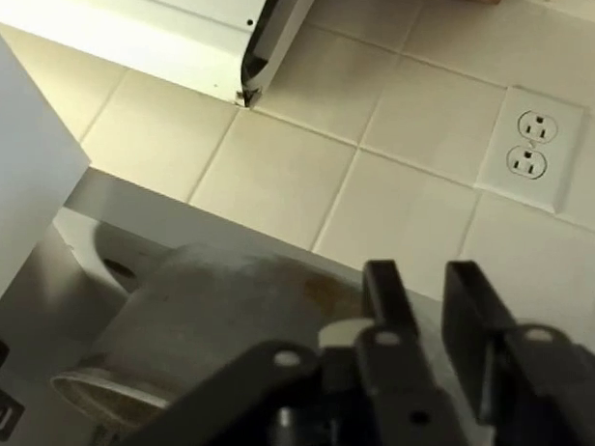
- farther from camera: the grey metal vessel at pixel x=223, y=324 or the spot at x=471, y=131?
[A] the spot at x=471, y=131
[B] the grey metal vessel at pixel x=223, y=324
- A
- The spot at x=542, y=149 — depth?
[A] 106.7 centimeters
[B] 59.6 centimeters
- B
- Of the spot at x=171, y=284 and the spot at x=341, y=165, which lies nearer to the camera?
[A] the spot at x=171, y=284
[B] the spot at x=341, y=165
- A
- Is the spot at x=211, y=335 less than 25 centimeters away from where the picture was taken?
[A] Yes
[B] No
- A
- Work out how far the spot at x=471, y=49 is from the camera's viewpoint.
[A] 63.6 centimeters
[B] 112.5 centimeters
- A
